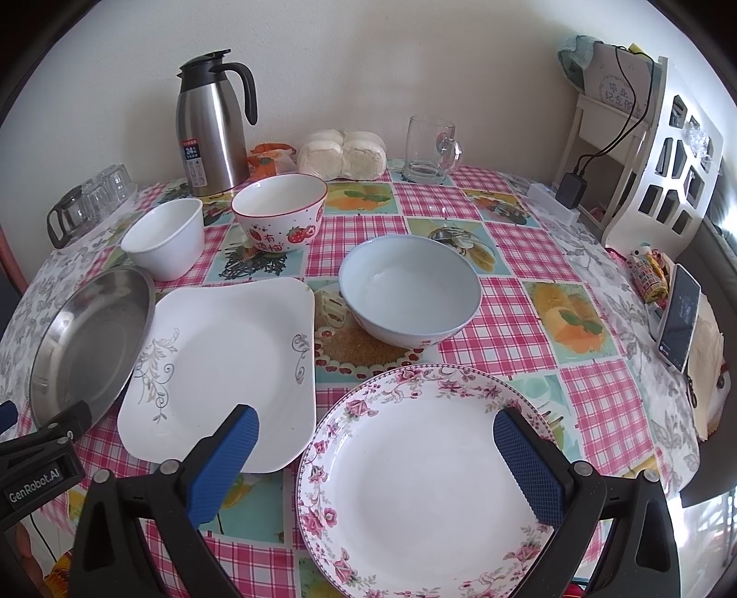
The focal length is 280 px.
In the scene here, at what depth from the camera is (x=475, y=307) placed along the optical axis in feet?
0.67

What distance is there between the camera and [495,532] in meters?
0.14

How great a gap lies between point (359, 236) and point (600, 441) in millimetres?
353

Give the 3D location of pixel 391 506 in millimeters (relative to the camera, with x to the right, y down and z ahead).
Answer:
(12, 120, 159)

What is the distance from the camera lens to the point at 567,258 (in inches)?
13.94

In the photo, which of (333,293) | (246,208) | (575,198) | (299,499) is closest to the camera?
(299,499)

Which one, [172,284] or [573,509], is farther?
[172,284]

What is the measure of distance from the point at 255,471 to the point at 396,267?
20.4cm

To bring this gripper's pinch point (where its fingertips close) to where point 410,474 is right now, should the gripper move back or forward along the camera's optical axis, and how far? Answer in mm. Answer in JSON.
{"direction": "forward", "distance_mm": 44}

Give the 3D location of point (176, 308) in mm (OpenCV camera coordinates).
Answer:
(-190, -15, 225)

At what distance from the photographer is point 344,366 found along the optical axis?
228 mm

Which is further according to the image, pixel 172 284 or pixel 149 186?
pixel 149 186

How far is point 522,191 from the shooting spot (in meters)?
0.49

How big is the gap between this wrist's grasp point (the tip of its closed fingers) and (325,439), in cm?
6.3

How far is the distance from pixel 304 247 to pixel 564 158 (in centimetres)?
68.2

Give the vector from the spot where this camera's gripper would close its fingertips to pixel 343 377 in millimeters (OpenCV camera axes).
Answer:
(-25, 6, 93)

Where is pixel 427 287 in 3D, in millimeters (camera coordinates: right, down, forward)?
(48, -33, 251)

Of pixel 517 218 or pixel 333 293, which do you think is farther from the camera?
pixel 517 218

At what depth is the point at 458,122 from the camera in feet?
1.61

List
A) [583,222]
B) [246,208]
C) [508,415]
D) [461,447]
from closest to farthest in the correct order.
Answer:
[508,415], [461,447], [246,208], [583,222]

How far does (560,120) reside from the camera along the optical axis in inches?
17.51

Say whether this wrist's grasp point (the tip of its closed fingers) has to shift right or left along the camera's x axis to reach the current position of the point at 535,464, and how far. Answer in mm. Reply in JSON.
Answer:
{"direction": "right", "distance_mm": 49}

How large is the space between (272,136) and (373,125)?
0.720 ft

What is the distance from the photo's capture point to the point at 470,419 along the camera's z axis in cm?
19.7

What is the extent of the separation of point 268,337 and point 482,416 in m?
0.19

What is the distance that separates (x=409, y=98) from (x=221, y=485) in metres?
0.66

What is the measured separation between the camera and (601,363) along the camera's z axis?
0.24 meters
